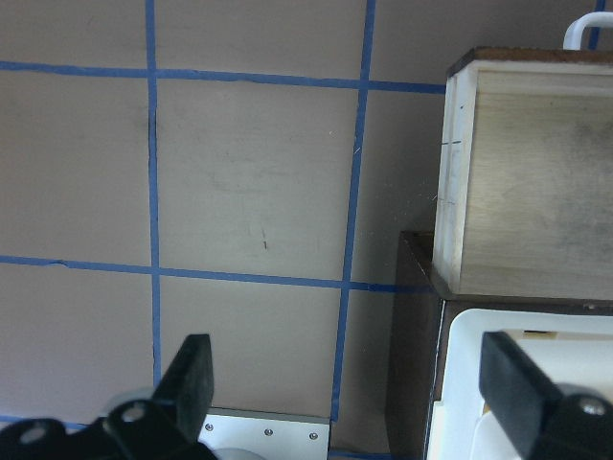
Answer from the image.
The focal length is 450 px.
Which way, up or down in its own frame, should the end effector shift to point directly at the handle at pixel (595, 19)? up
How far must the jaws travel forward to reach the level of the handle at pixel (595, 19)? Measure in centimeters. about 21.7cm
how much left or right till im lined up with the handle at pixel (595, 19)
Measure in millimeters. right 195mm
